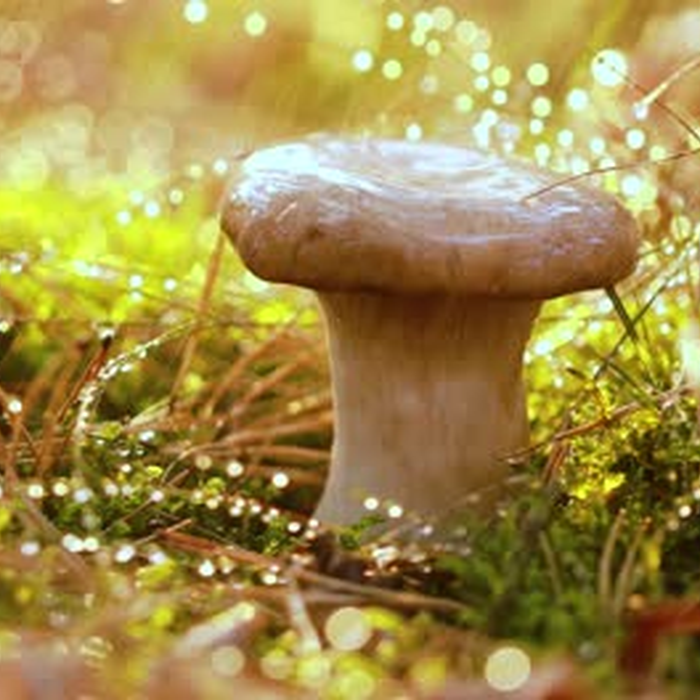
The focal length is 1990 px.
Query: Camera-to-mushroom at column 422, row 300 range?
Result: From where the picture was taken, the mushroom at column 422, row 300 is about 0.320 metres away.
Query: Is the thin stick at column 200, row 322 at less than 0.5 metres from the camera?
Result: yes
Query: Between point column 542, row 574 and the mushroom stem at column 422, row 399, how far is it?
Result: The vector from the mushroom stem at column 422, row 399 to point column 542, row 574 has a length of 0.052 metres.
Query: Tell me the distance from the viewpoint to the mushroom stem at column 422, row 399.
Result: The mushroom stem at column 422, row 399 appears at a camera distance of 0.332 metres.
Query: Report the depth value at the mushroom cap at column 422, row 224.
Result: The camera depth at the mushroom cap at column 422, row 224 is 0.299 metres.
